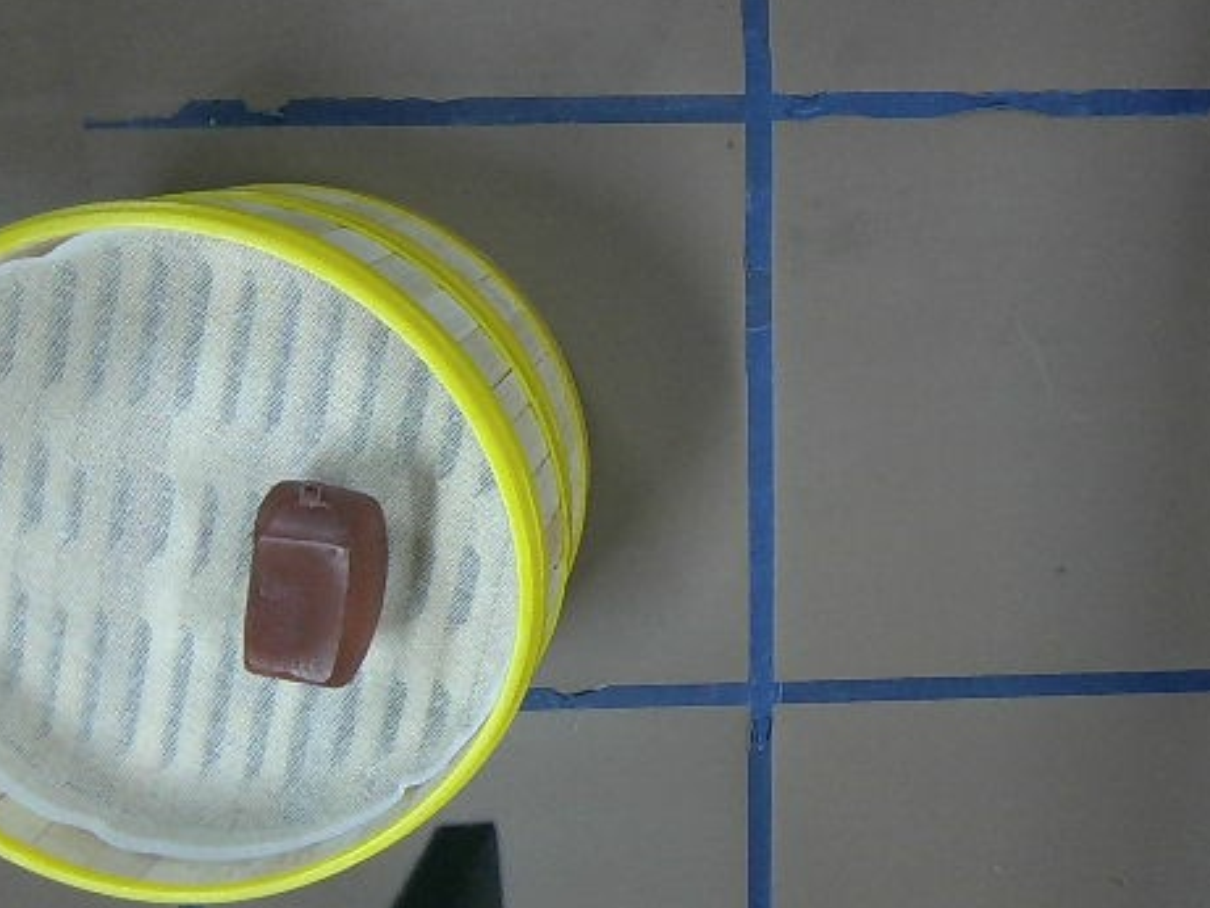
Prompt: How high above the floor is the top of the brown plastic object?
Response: 0.109m

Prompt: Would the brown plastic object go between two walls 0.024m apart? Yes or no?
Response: no

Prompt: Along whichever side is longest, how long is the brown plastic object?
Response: 0.061m

